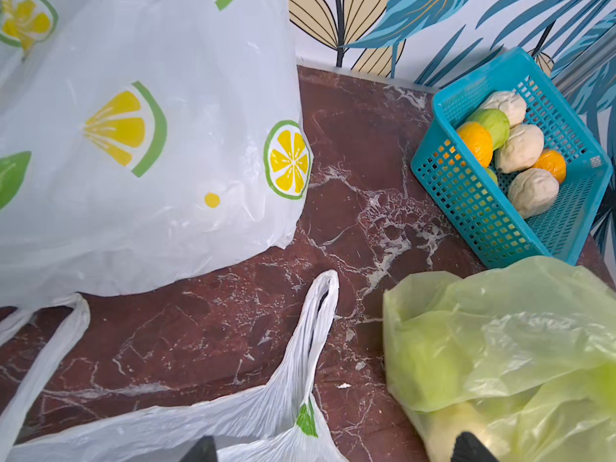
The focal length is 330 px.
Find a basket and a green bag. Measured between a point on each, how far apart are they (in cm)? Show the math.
Basket: pixel (505, 238), depth ≈ 43.0 cm
Green bag: pixel (524, 360), depth ≈ 26.1 cm
Offset across the image ≈ 12.4 cm
Depth offset = 43.0 − 26.1 = 16.9 cm
Straight-line distance = √(offset across the image² + depth offset²) = √(12.4² + 16.9²) = 21.0 cm
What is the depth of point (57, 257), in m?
0.20
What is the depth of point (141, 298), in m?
0.28
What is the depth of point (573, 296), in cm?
27.3
